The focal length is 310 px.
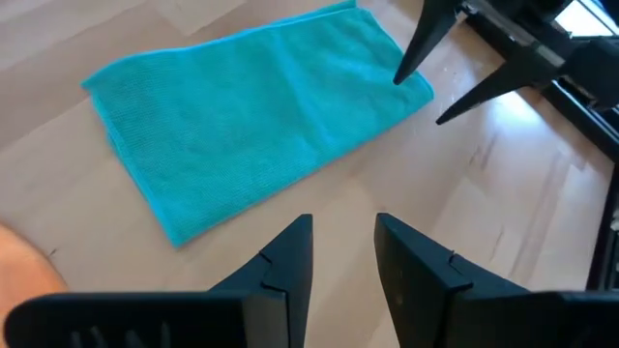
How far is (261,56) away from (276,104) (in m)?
0.050

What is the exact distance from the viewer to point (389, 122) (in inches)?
12.30

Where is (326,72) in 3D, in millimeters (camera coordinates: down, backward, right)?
(-103, -306, 14)

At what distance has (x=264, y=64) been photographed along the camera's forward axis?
0.933 feet

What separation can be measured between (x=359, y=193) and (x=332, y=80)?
0.374ft

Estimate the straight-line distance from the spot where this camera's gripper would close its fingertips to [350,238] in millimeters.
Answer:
159

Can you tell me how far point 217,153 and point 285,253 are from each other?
18.7cm

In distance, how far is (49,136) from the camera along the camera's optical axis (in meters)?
0.212

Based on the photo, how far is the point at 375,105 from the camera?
313 mm

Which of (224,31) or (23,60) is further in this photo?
(224,31)

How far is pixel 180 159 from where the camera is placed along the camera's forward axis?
23.4 centimetres

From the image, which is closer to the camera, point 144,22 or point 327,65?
point 144,22

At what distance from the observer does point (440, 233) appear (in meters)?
0.297

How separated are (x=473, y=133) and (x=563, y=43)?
0.157 meters

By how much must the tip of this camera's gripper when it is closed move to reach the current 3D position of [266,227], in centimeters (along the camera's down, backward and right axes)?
(2.0, -13.3, -4.6)

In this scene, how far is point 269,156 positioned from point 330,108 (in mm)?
78

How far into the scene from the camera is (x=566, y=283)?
13.04 inches

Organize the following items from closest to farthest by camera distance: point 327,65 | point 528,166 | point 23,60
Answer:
point 23,60 → point 327,65 → point 528,166

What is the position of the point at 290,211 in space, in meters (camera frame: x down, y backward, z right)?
(0.028, -0.253, -0.018)

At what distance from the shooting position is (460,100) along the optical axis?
0.793 feet

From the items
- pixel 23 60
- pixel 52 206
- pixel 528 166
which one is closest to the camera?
pixel 52 206

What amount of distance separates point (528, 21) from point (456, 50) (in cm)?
18.9

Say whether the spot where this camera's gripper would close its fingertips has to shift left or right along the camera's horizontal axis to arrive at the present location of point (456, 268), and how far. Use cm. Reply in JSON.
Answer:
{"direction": "right", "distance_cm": 2.2}

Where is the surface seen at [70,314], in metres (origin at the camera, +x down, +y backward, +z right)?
(0.016, -0.035, -0.027)

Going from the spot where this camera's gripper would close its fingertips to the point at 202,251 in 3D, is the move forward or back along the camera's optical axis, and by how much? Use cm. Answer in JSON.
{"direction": "forward", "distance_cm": 11.3}

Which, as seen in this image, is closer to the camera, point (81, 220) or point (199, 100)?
point (81, 220)

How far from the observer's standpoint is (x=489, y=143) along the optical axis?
0.359 meters
